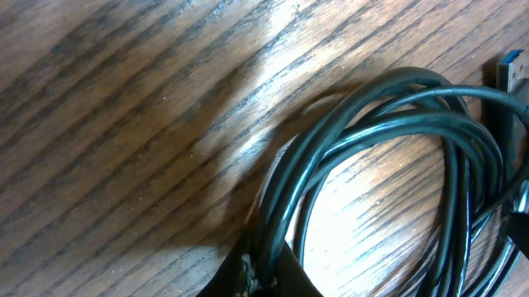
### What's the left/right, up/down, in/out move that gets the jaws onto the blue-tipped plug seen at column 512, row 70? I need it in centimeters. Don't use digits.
Ten centimetres to the right; five centimetres up; four centimetres forward.

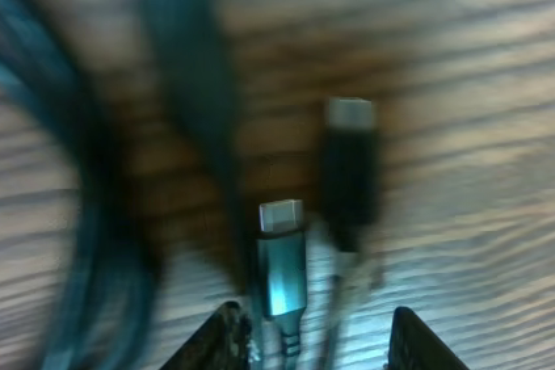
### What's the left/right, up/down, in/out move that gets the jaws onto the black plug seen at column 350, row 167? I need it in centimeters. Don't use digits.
One centimetre to the right; three centimetres up; two centimetres forward.

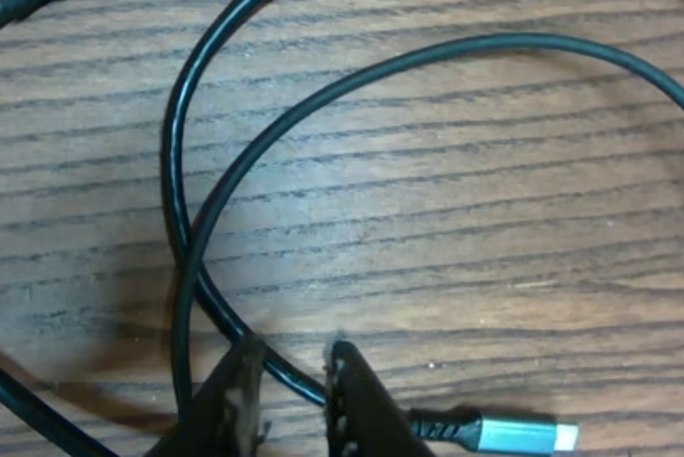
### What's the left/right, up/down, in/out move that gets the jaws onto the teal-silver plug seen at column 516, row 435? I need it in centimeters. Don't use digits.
Five centimetres to the right; five centimetres down; two centimetres forward.

